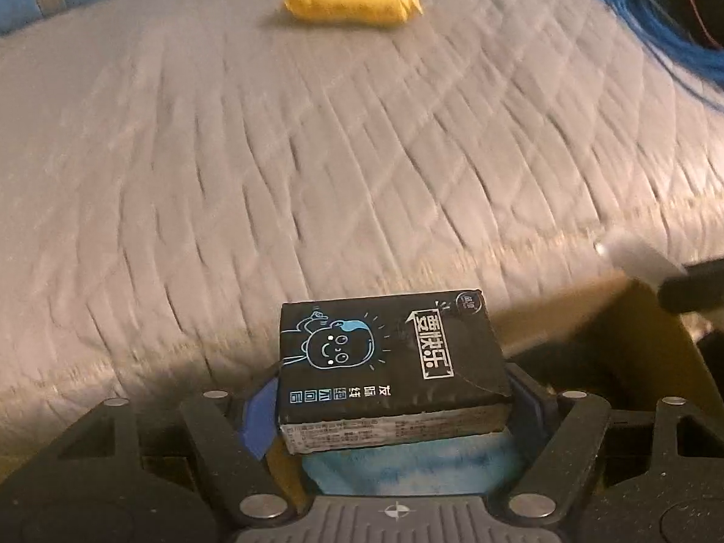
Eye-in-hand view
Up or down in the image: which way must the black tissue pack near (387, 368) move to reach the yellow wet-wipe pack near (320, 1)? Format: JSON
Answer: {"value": "up"}
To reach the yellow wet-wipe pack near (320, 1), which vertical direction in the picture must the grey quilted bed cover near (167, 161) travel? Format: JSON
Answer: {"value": "up"}
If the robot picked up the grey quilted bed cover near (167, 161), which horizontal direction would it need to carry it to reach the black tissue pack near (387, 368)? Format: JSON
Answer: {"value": "right"}
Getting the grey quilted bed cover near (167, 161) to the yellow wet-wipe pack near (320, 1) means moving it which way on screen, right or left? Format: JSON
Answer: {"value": "right"}
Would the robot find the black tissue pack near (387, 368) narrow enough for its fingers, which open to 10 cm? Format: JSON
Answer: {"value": true}
